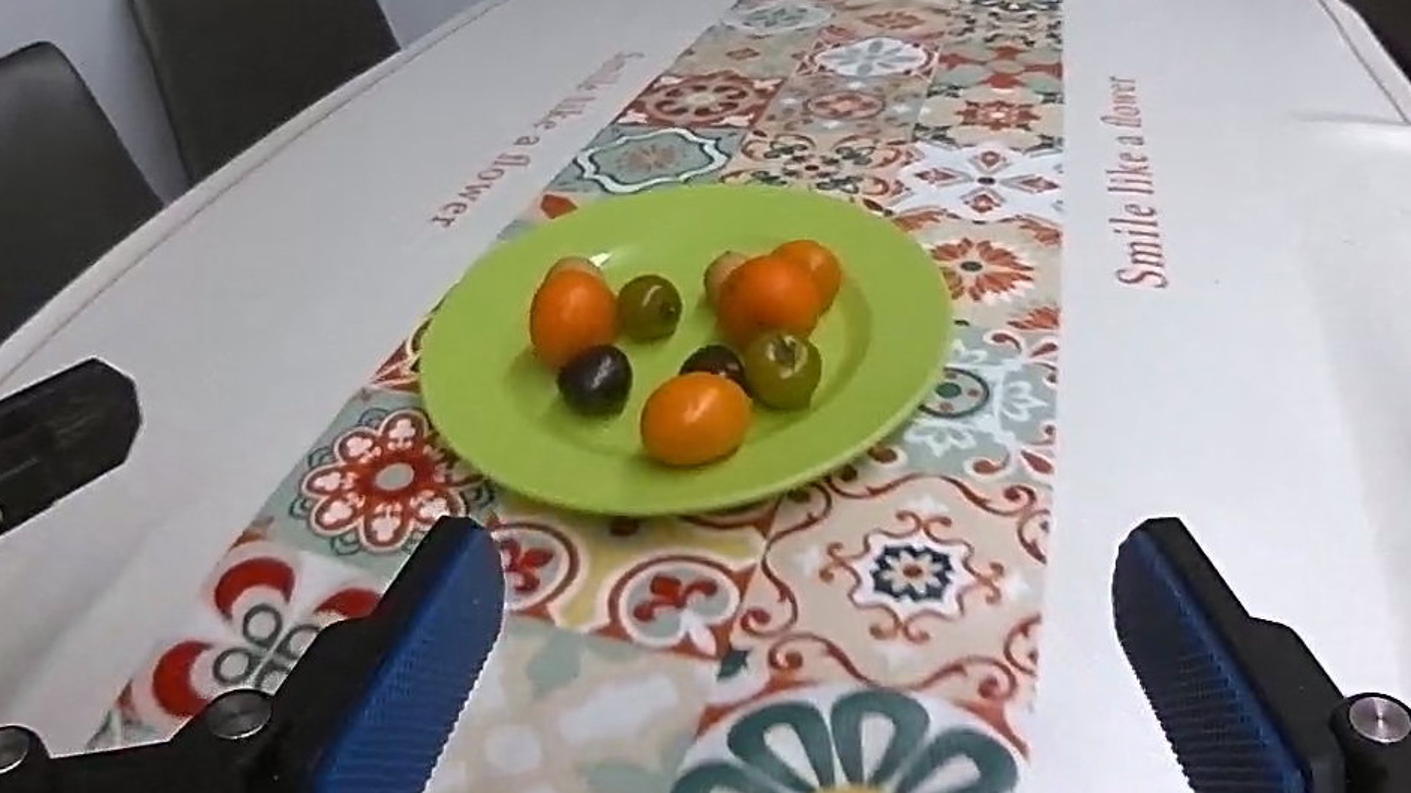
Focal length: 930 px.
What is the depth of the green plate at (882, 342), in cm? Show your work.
Real size ≈ 21.0 cm
Edges: (422, 387), (949, 312)
Size in pixels = √((949 − 422)² + (387 − 312)²) = 532 px
Distance from the camera = focal length × real size / size in pixels = 930 × 21.0 / 532 = 36.7 cm
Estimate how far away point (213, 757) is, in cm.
6.4
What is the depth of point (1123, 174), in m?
0.497
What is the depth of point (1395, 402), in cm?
32.5
